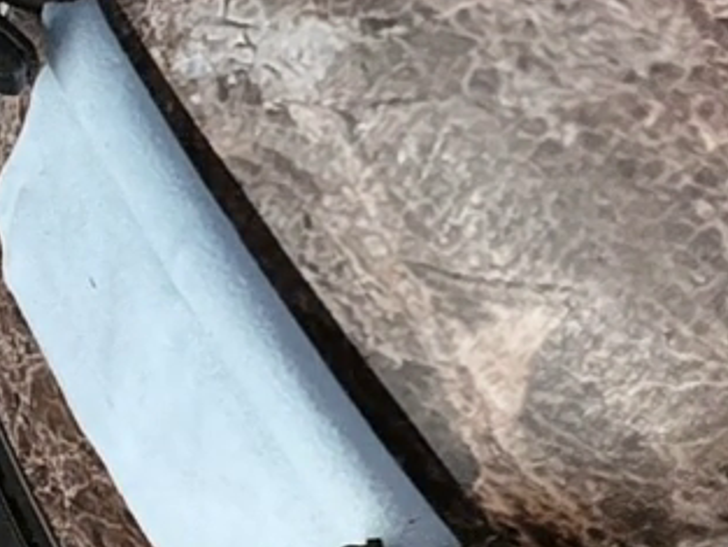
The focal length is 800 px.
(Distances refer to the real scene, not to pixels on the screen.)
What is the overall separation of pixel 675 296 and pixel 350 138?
0.050m

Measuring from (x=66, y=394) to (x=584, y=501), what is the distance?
11.4cm

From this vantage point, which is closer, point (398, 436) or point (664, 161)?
point (664, 161)

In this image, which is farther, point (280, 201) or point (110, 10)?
point (110, 10)

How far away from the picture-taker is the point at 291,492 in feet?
0.389

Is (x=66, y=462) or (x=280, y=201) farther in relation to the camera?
(x=66, y=462)

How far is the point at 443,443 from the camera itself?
10.5 cm

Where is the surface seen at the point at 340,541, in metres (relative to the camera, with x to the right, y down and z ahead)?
(-0.004, 0.038, 0.110)

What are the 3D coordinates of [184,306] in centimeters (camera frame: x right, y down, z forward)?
(-3.0, 0.6, 13.1)

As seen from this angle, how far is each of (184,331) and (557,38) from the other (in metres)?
0.077

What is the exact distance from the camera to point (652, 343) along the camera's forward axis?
86 mm

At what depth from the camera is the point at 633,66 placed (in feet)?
0.276

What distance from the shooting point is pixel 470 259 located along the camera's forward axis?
0.328 ft

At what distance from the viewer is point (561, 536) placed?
3.73 inches

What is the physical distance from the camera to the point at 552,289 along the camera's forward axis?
0.093 m

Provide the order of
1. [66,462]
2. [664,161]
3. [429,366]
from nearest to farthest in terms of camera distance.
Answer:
[664,161], [429,366], [66,462]

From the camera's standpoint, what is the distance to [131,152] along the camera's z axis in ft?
0.444

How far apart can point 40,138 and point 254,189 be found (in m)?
0.065

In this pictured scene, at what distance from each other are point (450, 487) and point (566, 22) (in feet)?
0.203

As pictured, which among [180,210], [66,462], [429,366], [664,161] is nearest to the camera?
[664,161]

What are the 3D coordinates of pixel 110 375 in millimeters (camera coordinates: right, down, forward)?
(-49, 21, 150)

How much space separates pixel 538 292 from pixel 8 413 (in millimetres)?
147

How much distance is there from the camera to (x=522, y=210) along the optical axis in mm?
95
